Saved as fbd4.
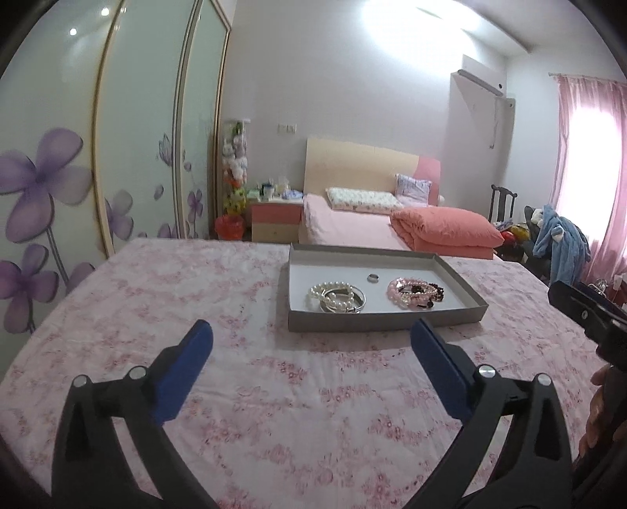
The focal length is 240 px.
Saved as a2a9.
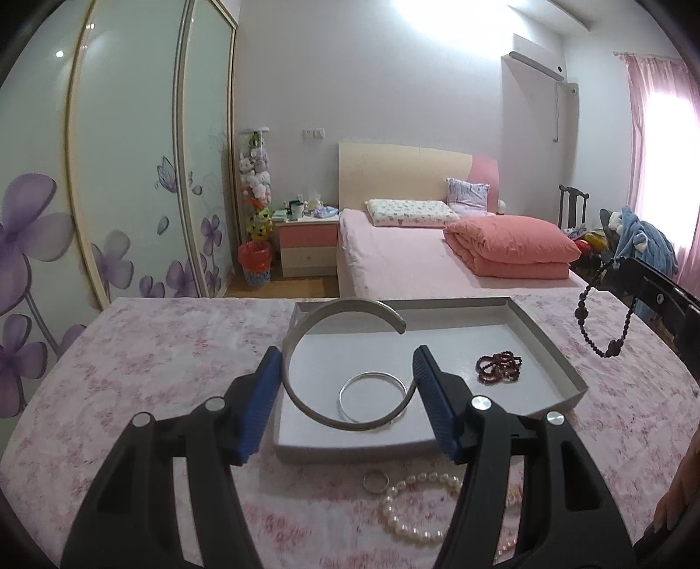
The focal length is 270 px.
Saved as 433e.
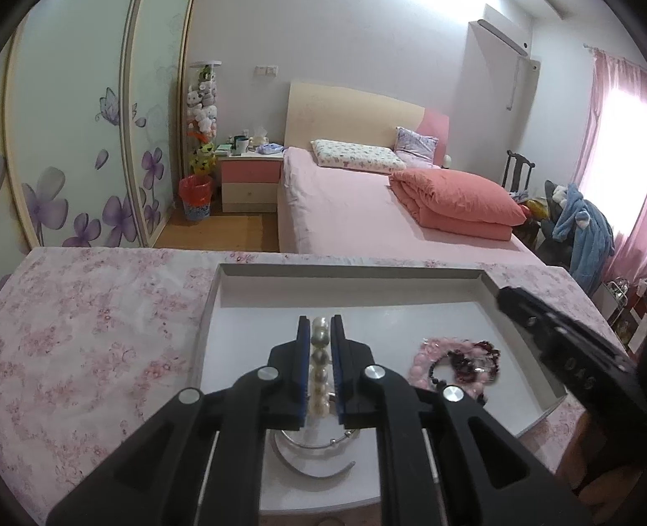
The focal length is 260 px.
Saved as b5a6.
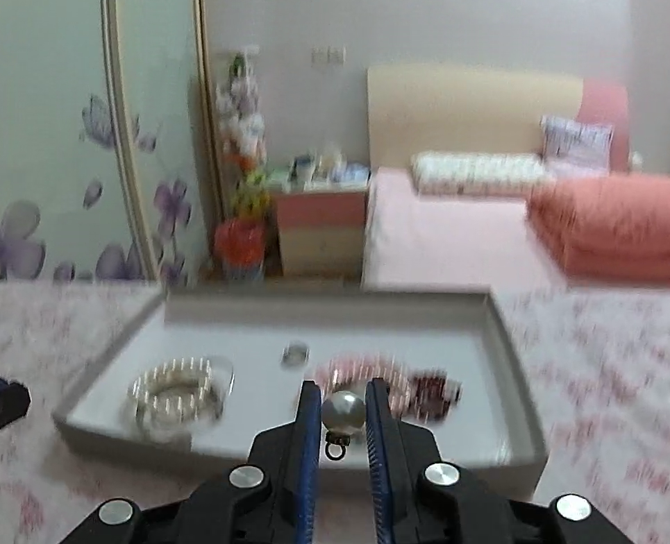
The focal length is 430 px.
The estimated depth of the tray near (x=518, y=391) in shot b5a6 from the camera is 0.9 ft.
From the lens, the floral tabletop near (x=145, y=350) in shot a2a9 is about 1.0 ft away.
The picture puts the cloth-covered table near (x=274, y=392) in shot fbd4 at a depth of 0.7 ft.
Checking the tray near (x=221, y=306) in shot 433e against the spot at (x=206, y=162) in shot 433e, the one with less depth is the tray near (x=221, y=306) in shot 433e.
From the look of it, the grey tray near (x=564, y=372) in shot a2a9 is 0.8 ft from the camera.
